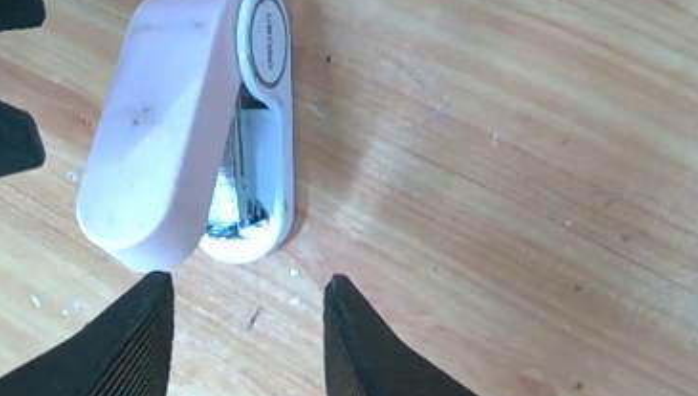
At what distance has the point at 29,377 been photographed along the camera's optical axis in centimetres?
9.2

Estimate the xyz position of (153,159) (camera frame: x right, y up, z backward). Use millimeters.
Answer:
(-37, 7, -155)

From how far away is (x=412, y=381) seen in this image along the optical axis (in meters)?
0.095

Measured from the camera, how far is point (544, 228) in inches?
7.30

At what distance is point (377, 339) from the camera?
4.31 inches

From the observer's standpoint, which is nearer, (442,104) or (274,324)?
(442,104)

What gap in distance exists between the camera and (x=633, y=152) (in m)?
0.177

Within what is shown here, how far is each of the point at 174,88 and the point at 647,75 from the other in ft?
0.316

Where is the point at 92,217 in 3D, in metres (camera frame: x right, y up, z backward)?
(-0.049, -0.004, -0.153)

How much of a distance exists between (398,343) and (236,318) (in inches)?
4.34

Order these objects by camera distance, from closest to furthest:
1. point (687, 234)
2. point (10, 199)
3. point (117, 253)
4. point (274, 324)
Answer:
point (117, 253) → point (687, 234) → point (274, 324) → point (10, 199)

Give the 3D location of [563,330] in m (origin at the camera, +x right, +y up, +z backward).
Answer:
(0.047, -0.029, -0.188)

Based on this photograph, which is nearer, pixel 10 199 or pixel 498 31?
pixel 498 31

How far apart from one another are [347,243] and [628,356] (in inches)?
2.64

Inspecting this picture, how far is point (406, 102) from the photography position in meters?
0.190

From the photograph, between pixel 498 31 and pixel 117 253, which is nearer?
pixel 117 253

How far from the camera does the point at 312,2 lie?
0.193m

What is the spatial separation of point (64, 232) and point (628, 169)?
0.484ft

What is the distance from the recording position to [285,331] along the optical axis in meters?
0.209

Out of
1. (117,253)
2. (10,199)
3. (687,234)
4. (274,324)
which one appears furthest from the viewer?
(10,199)

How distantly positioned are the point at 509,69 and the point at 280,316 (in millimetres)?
83

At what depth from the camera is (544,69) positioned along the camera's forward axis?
0.180 metres

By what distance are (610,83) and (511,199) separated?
32mm
